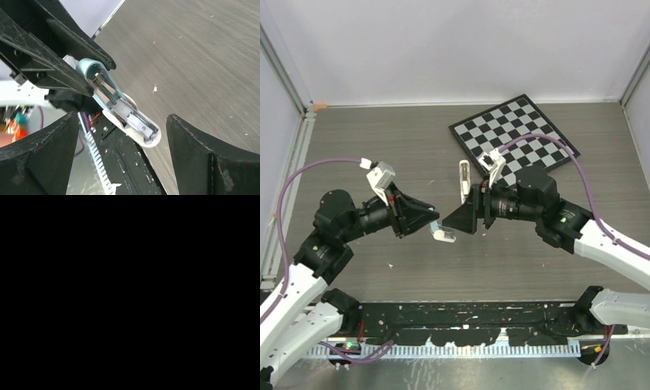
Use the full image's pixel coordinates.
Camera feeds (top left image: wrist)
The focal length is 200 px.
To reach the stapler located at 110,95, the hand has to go left.
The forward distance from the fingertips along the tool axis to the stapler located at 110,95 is 3.4 centimetres.
